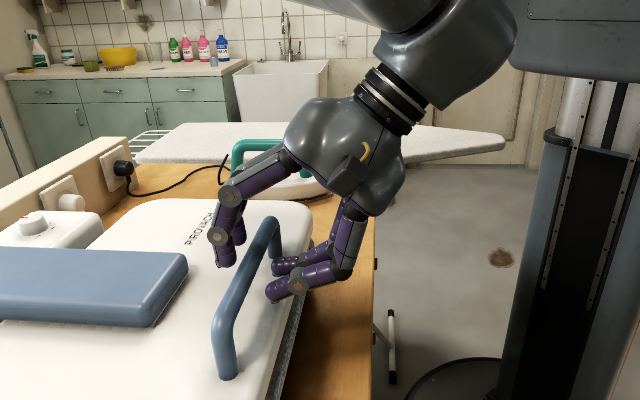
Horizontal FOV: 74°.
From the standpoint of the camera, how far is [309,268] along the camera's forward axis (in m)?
0.389

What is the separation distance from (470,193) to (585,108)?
7.447ft

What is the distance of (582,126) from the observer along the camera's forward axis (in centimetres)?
77.4

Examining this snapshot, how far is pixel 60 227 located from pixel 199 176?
0.512m

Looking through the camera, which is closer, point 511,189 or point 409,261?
point 409,261

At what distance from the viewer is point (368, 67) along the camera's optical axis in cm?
310.8

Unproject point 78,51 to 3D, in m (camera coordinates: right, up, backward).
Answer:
(-1.898, 1.167, -3.330)

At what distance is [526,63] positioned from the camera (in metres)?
0.634

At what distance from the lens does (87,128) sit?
303.7 centimetres

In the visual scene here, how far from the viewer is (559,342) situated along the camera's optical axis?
0.948 metres

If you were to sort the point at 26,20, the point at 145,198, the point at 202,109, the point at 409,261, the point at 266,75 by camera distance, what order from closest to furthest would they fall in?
the point at 145,198 < the point at 409,261 < the point at 266,75 < the point at 202,109 < the point at 26,20

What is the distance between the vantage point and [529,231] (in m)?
0.933

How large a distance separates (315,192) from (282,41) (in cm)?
246.0

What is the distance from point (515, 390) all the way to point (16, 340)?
3.635ft

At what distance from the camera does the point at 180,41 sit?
319.4 cm

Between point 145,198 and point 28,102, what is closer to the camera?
point 145,198

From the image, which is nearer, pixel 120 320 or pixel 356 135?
pixel 356 135

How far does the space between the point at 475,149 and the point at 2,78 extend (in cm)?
323.3

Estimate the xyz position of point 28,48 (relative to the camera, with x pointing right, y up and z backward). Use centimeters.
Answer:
(-217.0, 112.8, -315.4)

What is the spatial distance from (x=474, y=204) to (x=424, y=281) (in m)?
0.952

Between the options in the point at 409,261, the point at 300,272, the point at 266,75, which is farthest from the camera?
the point at 266,75

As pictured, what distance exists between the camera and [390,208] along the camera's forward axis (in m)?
2.802

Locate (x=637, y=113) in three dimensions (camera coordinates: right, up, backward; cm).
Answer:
(53.1, 14.5, -70.9)
